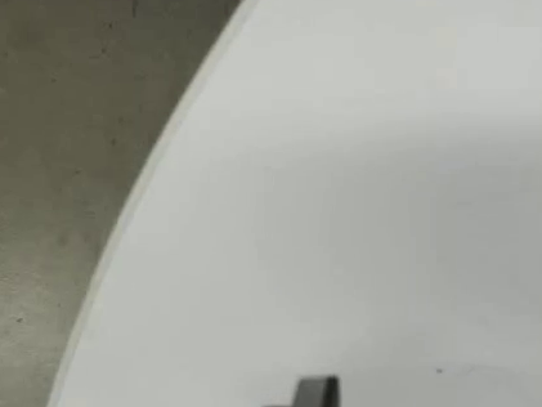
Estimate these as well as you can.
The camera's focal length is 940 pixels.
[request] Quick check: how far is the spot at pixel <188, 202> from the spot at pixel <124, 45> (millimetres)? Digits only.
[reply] 773
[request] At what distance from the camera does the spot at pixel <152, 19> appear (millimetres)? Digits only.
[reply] 963
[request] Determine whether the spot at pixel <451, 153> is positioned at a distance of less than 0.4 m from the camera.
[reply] Yes
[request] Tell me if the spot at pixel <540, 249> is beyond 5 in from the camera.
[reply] Yes
